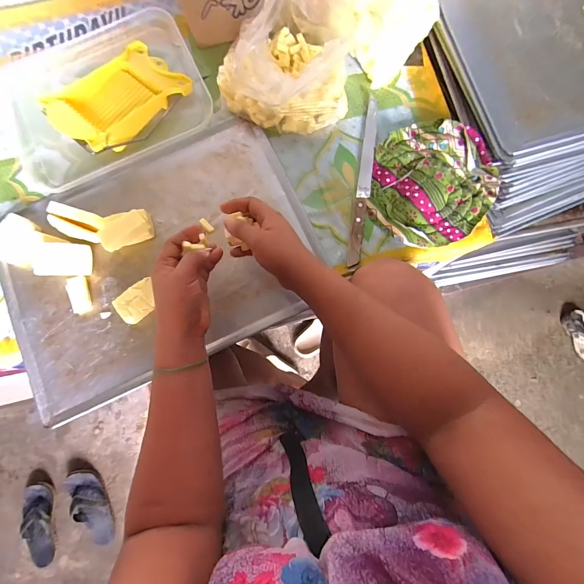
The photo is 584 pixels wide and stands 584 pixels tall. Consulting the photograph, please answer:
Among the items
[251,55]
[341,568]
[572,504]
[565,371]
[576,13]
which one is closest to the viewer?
[572,504]

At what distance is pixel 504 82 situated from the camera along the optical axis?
0.453 meters

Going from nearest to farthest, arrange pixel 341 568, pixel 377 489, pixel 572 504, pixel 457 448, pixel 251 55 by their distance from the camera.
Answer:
pixel 572 504
pixel 341 568
pixel 457 448
pixel 377 489
pixel 251 55

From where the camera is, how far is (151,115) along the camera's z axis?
19.57 inches

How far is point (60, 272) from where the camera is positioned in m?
0.452

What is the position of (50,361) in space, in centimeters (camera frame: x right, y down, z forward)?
(-34.9, 10.1, 45.7)

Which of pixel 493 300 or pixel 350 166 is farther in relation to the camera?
pixel 493 300

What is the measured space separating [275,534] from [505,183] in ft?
1.907

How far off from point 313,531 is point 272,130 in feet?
1.709

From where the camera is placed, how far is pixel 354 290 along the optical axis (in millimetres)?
331

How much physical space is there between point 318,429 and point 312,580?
0.807 ft

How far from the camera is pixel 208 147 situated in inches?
19.73

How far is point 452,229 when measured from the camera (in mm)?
453

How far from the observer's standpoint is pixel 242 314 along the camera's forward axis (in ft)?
1.533

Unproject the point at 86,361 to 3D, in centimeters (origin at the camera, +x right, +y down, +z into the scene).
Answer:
(-29.4, 10.0, 45.1)

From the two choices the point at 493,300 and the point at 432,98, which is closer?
the point at 432,98

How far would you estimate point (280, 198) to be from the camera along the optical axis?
48.0cm

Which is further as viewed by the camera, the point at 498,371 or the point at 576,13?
the point at 498,371

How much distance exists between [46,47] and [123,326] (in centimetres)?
50.5

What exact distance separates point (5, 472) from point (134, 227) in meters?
1.408

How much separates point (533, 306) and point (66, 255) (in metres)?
1.480

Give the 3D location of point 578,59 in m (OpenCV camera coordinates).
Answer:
(0.416, -0.337, 0.459)

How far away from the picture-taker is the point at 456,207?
0.454m
